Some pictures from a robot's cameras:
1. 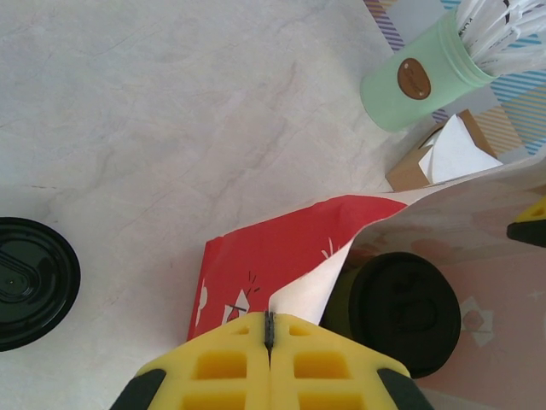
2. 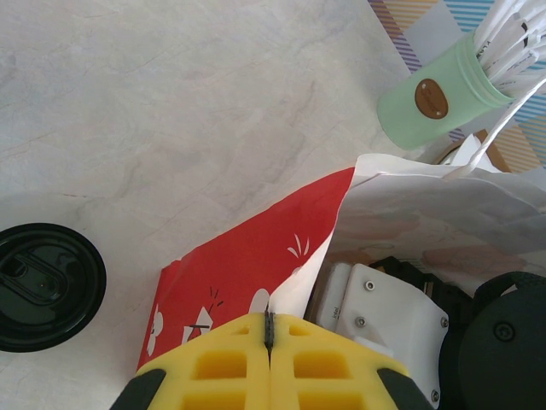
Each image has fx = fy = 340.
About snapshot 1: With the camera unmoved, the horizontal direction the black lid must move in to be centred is right.
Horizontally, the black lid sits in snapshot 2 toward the left.
